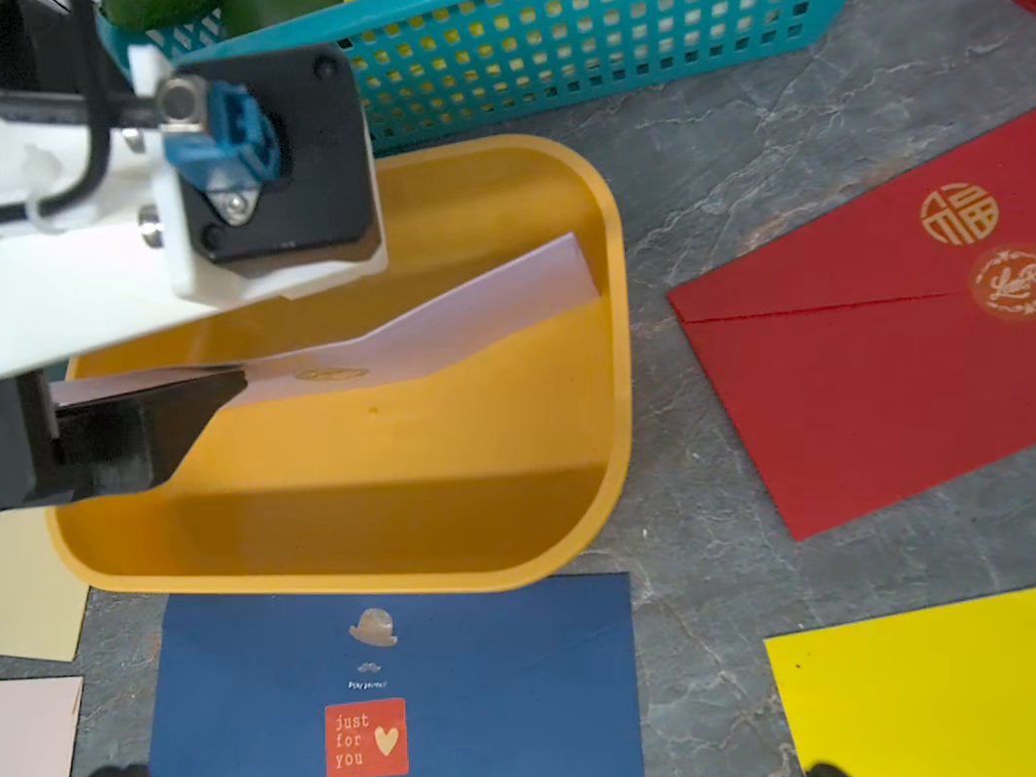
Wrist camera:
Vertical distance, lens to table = 27.5 cm
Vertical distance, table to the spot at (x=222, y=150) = 19.3 cm
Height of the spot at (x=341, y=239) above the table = 17.4 cm
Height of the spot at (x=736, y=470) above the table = 0.0 cm
